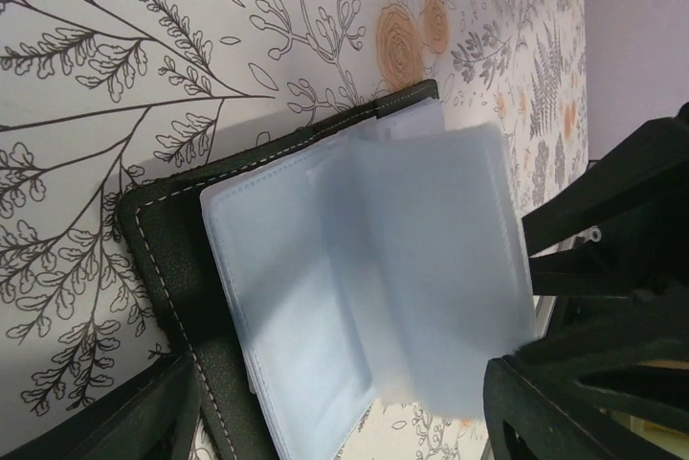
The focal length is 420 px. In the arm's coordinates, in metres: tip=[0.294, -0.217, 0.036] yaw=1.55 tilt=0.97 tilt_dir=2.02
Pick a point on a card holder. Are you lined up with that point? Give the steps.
Card holder: pixel (158, 210)
Going straight down, the gripper lands at: (277, 358)
Error right in the picture ≈ -0.029 m
Error up in the picture ≈ 0.039 m
Picture right, in the arm's axes = (cos(yaw), sin(yaw)) = (cos(1.55), sin(1.55)) = (0.021, 1.000)
Picture up, in the arm's axes = (-sin(yaw), cos(yaw)) = (-1.000, 0.021)
Move = error right × picture right + error up × picture up = -0.029 × (0.021, 1.000) + 0.039 × (-1.000, 0.021) = (-0.040, -0.028) m
New position = tip + move = (0.294, -0.217) + (-0.040, -0.028) = (0.254, -0.245) m
Length of the move = √((-0.040)² + (-0.028)²) = 0.049 m
Lined up (within 0.02 m)? 0.049 ≥ 0.02, so no
